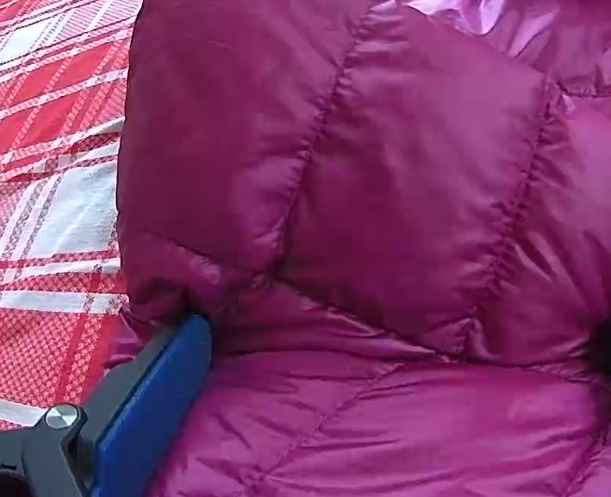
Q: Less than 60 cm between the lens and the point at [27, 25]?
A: Yes.
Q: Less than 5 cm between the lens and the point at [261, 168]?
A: No.
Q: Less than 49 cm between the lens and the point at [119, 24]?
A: Yes.
